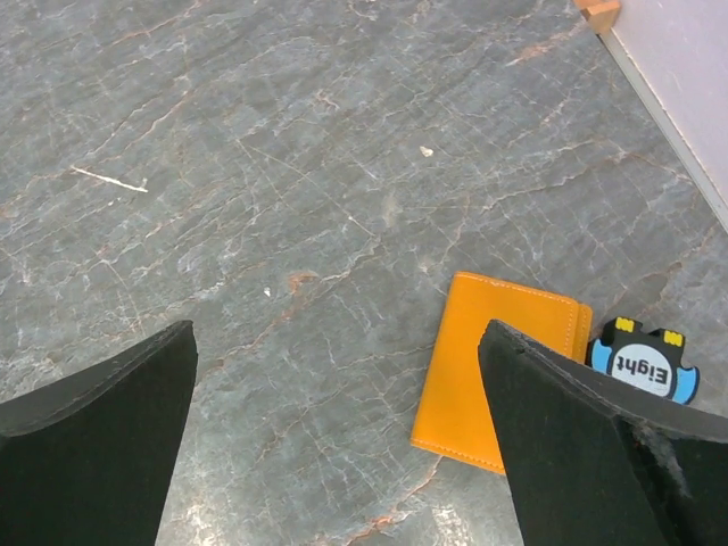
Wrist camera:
- measured depth of the orange card holder near [460, 375]: 27.3 centimetres.
- the point at [284, 125] camera distance: 35.4 centimetres.
- the point at [549, 330] distance from viewpoint: 27.5 centimetres.
- the point at [11, 349] camera range: 31.2 centimetres.
- camera-to-point at [463, 241] distance: 31.5 centimetres.
- the point at [234, 435] camera distance: 28.5 centimetres.
- camera-to-point at [721, 361] distance: 28.1 centimetres.
- the point at [418, 502] distance to camera: 26.7 centimetres.
